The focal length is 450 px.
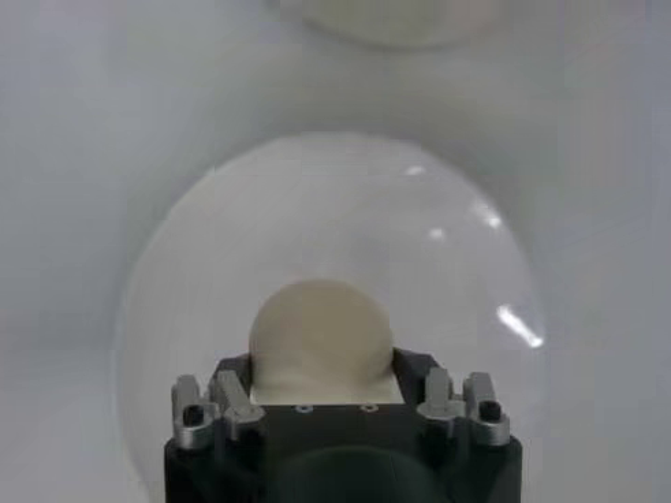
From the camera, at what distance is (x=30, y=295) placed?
27.6cm

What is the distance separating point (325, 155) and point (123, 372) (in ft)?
0.63

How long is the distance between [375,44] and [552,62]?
0.16 m

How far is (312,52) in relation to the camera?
33.7cm

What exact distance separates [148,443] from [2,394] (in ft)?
0.32

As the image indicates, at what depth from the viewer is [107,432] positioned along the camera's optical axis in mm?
287

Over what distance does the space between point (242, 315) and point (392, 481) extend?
0.665ft

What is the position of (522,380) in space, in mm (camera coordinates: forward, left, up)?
(358, -145, -101)

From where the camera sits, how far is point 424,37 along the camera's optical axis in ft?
1.18

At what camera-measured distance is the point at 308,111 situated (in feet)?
1.10

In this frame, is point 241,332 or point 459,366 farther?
point 459,366

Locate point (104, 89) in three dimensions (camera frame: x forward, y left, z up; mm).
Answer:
(294, 156, 109)

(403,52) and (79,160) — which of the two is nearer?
(79,160)

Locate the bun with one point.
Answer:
(320, 332)

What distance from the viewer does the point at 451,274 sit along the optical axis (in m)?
0.35

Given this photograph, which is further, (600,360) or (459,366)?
(600,360)

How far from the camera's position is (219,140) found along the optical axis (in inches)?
12.40

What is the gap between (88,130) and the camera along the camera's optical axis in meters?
0.29

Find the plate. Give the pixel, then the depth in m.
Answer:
(179, 289), 0.291 m
